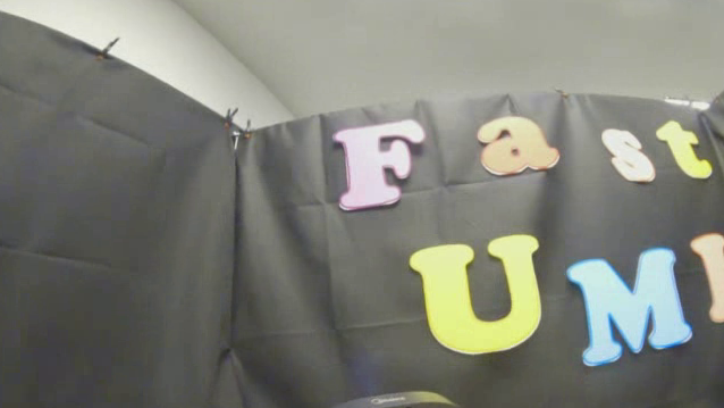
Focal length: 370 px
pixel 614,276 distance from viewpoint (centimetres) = 80.7
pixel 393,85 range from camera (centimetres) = 297.9
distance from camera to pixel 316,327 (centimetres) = 95.1
